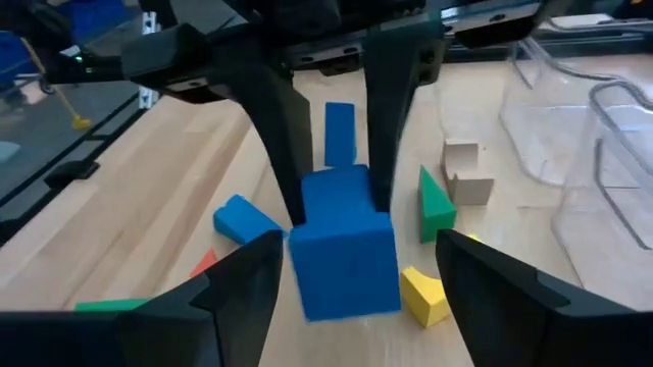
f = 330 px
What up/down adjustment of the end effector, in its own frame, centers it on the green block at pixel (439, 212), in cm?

Down by 5.1 centimeters.

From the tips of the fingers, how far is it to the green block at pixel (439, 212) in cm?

15.4 centimeters.

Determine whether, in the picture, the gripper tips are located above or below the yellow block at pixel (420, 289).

Above.

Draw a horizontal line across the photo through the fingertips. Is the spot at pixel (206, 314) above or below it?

Below.

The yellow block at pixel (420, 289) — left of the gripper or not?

No.

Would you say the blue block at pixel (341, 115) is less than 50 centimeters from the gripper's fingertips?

Yes.

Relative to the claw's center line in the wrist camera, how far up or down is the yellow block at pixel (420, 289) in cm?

Down by 7.8 centimeters.

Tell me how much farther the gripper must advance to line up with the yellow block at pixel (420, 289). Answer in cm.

7.5 centimeters.

